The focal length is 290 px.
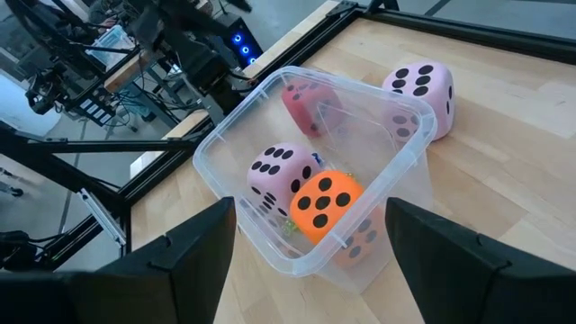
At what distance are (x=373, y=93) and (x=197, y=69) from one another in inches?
16.17

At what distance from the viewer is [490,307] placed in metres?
0.060

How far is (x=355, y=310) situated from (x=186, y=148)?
1.703 ft

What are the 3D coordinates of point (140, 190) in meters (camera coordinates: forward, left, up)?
(0.700, 0.351, -0.071)

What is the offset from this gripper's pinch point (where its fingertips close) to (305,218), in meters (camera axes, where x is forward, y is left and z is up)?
(0.214, -0.010, -0.045)

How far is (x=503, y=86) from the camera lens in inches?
15.52

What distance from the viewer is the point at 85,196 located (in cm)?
63.5

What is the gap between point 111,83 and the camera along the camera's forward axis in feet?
5.610

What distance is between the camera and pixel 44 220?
3117 millimetres

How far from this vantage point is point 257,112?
43.2 cm

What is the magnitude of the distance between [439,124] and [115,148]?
0.612 metres

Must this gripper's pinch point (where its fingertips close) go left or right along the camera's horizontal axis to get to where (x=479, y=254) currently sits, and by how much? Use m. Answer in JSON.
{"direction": "right", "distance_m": 0.032}

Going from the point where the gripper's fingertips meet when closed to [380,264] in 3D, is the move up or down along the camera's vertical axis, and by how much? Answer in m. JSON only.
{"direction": "down", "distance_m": 0.096}

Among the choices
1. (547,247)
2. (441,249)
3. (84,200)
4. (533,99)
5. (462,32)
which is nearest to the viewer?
(441,249)

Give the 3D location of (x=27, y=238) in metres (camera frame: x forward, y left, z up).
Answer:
(0.691, 0.618, -0.186)

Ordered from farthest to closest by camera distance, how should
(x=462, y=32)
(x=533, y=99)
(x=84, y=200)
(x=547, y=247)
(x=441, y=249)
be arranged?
1. (x=84, y=200)
2. (x=462, y=32)
3. (x=533, y=99)
4. (x=547, y=247)
5. (x=441, y=249)

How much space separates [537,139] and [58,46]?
90.60 inches

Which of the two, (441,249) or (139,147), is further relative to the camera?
(139,147)

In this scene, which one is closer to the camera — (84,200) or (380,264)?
(380,264)

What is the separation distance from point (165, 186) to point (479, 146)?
0.620m

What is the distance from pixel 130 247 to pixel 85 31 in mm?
1911

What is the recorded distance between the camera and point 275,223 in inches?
15.58

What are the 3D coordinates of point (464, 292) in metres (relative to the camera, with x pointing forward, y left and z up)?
(0.067, -0.041, -0.031)

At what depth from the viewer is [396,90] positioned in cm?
37.6

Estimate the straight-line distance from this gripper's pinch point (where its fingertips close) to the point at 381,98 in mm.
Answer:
206

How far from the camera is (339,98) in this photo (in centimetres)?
34.6
